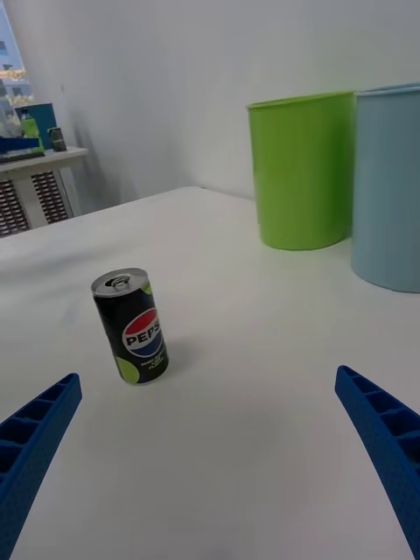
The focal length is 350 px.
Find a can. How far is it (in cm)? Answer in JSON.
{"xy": [126, 306], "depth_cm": 29.5}
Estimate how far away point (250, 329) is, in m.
0.393
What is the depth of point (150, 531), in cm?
21.7
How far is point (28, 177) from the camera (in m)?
1.481
